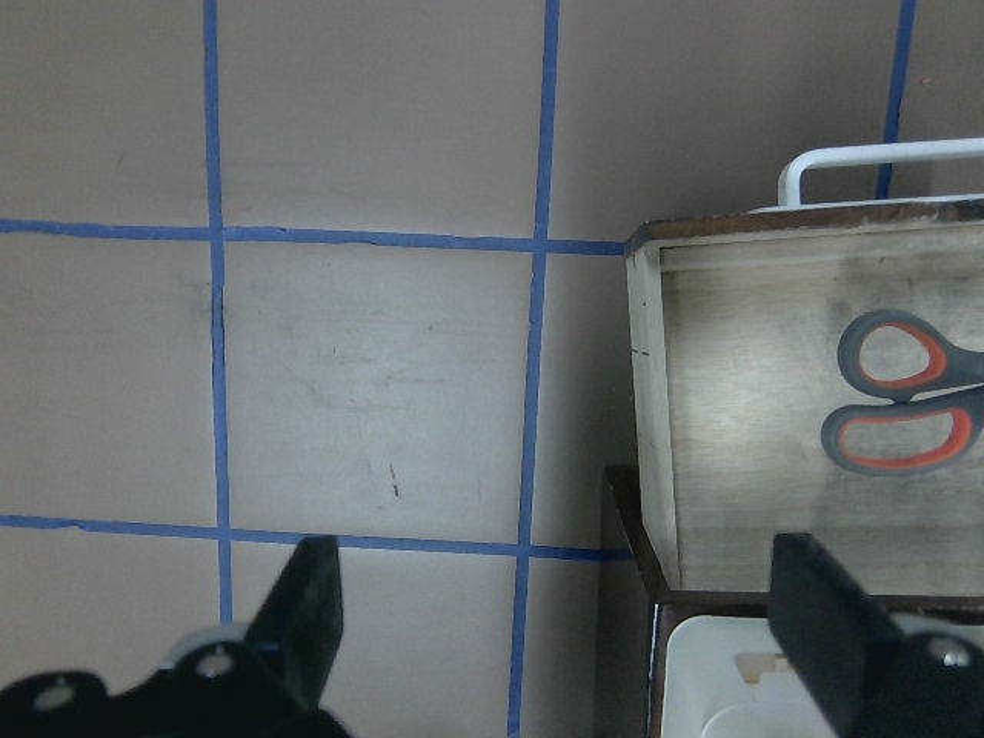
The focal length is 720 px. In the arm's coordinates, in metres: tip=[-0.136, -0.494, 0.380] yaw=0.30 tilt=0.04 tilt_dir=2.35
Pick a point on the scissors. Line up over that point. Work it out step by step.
Scissors: pixel (955, 368)
Going straight down, the gripper lands at: (542, 333)
Error right in the picture ≈ 0.237 m
Error up in the picture ≈ -0.008 m
Picture right, in the arm's axes = (cos(yaw), sin(yaw)) = (cos(0.30), sin(0.30)) = (0.955, 0.296)
Picture up, in the arm's axes = (-sin(yaw), cos(yaw)) = (-0.296, 0.955)
Move = error right × picture right + error up × picture up = 0.237 × (0.955, 0.296) + (-0.008) × (-0.296, 0.955) = (0.229, 0.063) m
Target = tip + move = (-0.136, -0.494) + (0.229, 0.063) = (0.093, -0.431) m
Distance to move = √(0.229² + 0.063²) = 0.238 m
Lined up already (within 0.02 m)? 0.238 ≥ 0.02, so no
